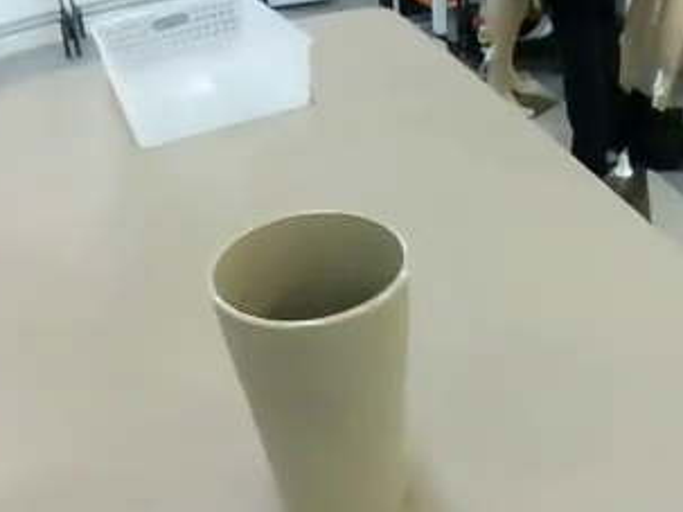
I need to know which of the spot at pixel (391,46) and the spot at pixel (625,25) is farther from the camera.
spot at pixel (625,25)

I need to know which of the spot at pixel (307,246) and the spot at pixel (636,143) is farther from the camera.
spot at pixel (636,143)

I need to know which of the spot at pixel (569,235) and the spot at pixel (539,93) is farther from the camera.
spot at pixel (539,93)

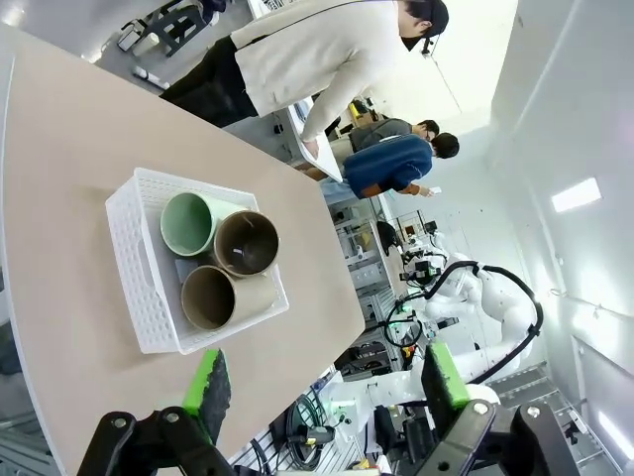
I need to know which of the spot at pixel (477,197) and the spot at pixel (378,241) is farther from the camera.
spot at pixel (477,197)

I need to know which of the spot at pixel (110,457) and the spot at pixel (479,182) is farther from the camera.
spot at pixel (479,182)

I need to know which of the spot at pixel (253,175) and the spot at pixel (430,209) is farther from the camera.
spot at pixel (430,209)

